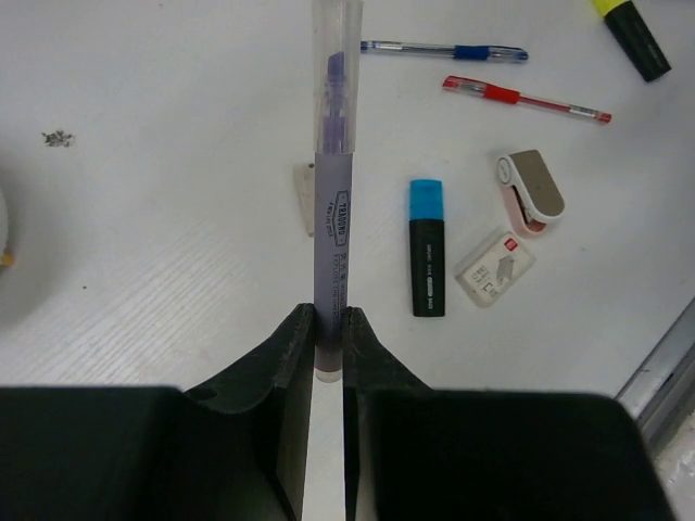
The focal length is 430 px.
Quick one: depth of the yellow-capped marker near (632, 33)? 14.6 in
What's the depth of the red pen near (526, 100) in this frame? 14.1 in
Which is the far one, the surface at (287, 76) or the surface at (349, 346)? the surface at (287, 76)
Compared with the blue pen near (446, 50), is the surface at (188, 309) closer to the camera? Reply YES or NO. YES
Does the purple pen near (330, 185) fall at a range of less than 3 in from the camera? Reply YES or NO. NO
